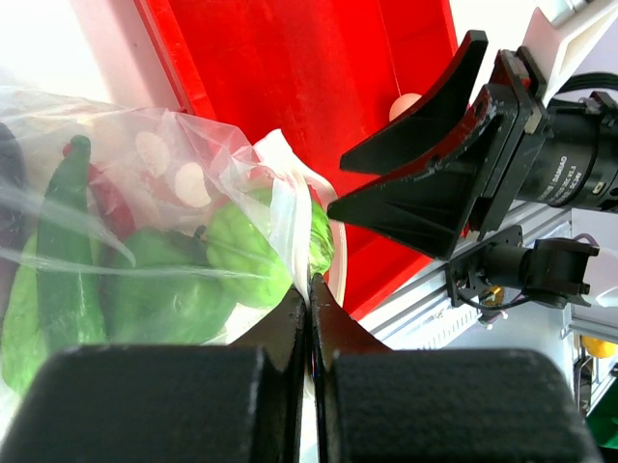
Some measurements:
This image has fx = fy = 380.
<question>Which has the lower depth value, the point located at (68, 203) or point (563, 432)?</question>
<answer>Point (563, 432)</answer>
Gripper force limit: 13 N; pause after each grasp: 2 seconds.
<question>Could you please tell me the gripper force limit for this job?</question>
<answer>The gripper force limit is 13 N.</answer>
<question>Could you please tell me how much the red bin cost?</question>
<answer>Sorry, I can't tell.</answer>
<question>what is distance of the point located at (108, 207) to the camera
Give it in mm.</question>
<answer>254 mm</answer>
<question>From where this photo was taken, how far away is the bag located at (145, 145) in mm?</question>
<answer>272 mm</answer>
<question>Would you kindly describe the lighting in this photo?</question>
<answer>The scene is brightly lit, with some pale areas looking washed out.</answer>
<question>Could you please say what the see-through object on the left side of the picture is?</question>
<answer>It is a clear plastic bag with toy-like vegetables inside.</answer>
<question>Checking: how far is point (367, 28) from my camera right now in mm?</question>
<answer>407 mm</answer>
